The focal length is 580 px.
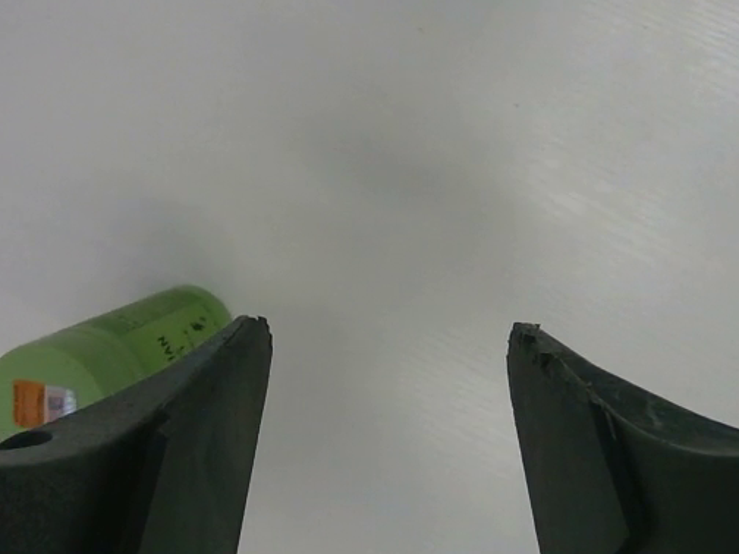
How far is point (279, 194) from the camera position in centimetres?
28.8

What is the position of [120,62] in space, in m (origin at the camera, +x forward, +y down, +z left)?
(0.291, -0.108, 0.125)

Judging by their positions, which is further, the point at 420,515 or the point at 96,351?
the point at 420,515

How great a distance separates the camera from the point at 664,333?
26.5 cm

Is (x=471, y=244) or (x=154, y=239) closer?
(x=471, y=244)

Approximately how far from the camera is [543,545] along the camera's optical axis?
0.114 m

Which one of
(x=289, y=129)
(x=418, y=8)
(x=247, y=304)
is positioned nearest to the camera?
(x=418, y=8)

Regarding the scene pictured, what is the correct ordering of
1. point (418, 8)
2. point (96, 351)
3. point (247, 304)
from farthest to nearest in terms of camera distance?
1. point (247, 304)
2. point (418, 8)
3. point (96, 351)

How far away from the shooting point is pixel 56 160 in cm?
30.8

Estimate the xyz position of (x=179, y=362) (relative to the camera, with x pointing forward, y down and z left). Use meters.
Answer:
(0.112, 0.016, 0.036)

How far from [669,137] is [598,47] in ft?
0.168

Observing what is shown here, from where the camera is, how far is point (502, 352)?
0.922 feet

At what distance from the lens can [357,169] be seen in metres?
0.279

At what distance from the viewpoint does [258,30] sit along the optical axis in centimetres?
27.5

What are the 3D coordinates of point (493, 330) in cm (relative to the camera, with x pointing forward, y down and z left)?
(28.0, 2.6, -6.1)

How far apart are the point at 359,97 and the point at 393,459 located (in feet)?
0.604

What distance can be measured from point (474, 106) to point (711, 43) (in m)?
0.106

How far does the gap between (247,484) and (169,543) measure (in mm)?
45

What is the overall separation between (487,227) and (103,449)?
0.736 feet

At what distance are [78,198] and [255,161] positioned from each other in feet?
0.332

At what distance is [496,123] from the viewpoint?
26.2cm

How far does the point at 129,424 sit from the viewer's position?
0.083m

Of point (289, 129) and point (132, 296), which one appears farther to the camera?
point (132, 296)
